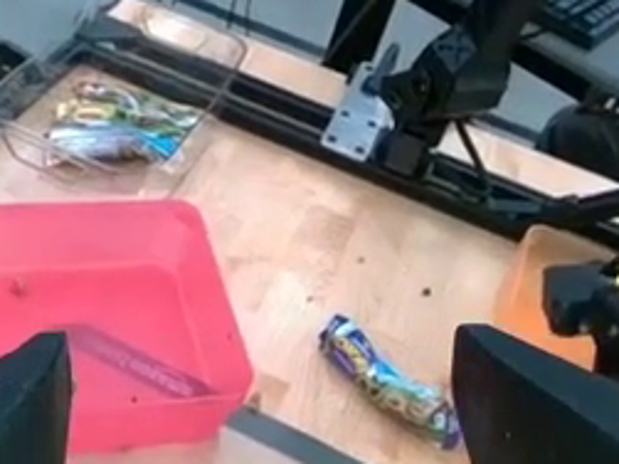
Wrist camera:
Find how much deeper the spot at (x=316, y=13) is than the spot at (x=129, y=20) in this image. roughly 1.924 m
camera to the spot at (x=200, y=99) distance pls roughly 0.829 m
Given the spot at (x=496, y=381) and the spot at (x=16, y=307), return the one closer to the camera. the spot at (x=496, y=381)
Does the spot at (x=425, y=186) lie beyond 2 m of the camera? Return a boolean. false
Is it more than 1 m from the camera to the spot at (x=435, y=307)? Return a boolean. false
